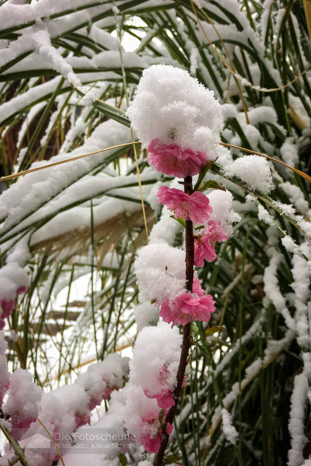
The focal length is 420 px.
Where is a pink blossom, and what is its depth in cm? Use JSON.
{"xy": [175, 159], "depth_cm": 25.7}
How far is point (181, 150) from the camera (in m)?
0.251
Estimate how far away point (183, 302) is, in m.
0.266
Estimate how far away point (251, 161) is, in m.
0.296
